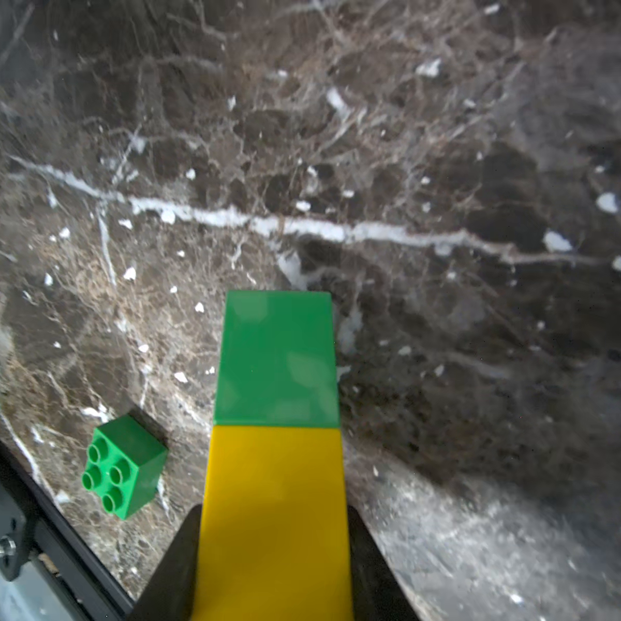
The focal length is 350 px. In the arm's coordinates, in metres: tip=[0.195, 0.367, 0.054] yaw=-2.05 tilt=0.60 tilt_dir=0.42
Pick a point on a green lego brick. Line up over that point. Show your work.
Green lego brick: at (276, 380)
Going straight down, the gripper lands at: (272, 518)
Error right in the picture ≈ 0.001 m
Error up in the picture ≈ 0.035 m
Picture right, in the arm's axes = (cos(yaw), sin(yaw)) = (cos(-2.05), sin(-2.05)) = (-0.461, -0.887)
Picture up, in the arm's axes = (-sin(yaw), cos(yaw)) = (0.887, -0.461)
Move = error right * picture right + error up * picture up = 0.001 * (-0.461, -0.887) + 0.035 * (0.887, -0.461) = (0.031, -0.017) m
New position = tip + move = (0.195, 0.367) + (0.031, -0.017) = (0.226, 0.350) m
Distance to move = sqrt(0.031^2 + (-0.017)^2) = 0.035 m
Lined up before the move (within 0.02 m)? 0.035 >= 0.02, so no
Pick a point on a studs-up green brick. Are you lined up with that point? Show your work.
Studs-up green brick: at (124, 464)
Going straight down, the gripper lands at: (272, 518)
Error right in the picture ≈ -0.090 m
Error up in the picture ≈ -0.020 m (measured in the arm's xy plane; from this camera angle, the point appears above the landing spot)
Picture right, in the arm's axes = (cos(yaw), sin(yaw)) = (cos(-2.05), sin(-2.05)) = (-0.461, -0.887)
Picture up, in the arm's axes = (-sin(yaw), cos(yaw)) = (0.887, -0.461)
Move = error right * picture right + error up * picture up = -0.090 * (-0.461, -0.887) + (-0.020) * (0.887, -0.461) = (0.024, 0.089) m
New position = tip + move = (0.195, 0.367) + (0.024, 0.089) = (0.219, 0.456) m
Distance to move = sqrt(0.024^2 + 0.089^2) = 0.092 m
Lined up (within 0.02 m)? 0.092 >= 0.02, so no
